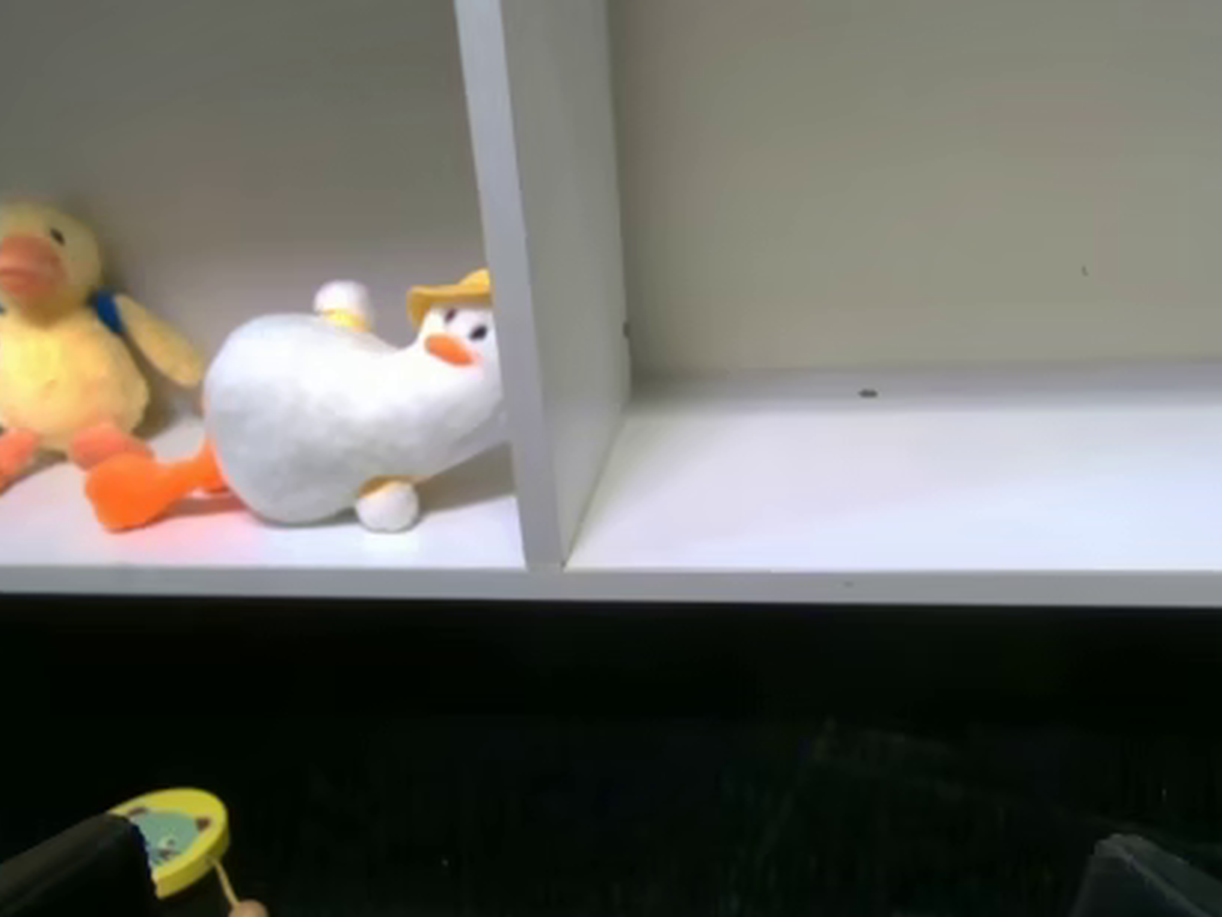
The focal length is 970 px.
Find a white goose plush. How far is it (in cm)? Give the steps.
Position in the image: (345, 416)
Endpoints: (284, 317), (300, 524)
Span in pixels = sqrt((300 - 284)^2 + (524 - 317)^2) = 208 px
Real span: about 7.5 cm
Depth = focal length * real span / span in pixels = 970 * 7.5 / 208 = 35.0 cm
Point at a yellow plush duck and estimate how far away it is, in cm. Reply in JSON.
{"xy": [48, 354], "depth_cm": 41.6}
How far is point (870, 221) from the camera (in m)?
0.429
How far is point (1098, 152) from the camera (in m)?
0.406
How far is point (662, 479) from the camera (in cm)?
37.3
